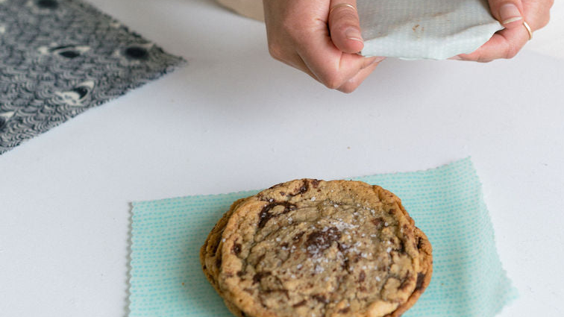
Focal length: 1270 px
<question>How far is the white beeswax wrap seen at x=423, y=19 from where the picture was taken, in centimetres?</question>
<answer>81.3</answer>
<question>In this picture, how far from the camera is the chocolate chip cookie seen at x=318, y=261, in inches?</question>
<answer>28.1</answer>
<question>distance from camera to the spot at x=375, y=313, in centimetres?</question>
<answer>68.0</answer>
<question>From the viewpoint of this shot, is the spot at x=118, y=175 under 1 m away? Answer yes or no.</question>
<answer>Yes.</answer>
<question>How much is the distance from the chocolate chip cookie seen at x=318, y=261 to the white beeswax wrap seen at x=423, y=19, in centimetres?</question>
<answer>18.1</answer>
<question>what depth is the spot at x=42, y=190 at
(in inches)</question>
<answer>31.3</answer>
